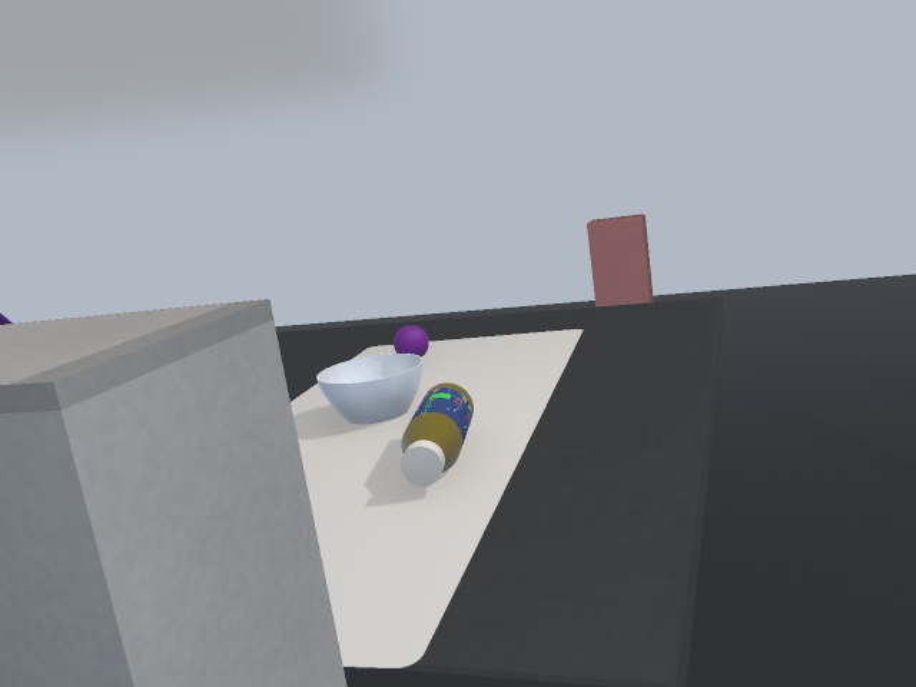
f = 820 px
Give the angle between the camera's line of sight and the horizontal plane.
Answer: 13°
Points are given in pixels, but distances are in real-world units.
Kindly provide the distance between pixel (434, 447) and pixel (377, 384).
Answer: 0.174 m
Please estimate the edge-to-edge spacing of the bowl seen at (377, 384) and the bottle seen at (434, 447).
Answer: 0.051 m
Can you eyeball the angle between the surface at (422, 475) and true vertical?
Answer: 0°
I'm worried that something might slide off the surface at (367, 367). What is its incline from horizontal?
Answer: 75°
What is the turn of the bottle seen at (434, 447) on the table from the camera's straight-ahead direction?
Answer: 9°
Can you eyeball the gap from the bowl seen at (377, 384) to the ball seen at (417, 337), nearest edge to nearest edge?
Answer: 0.134 m
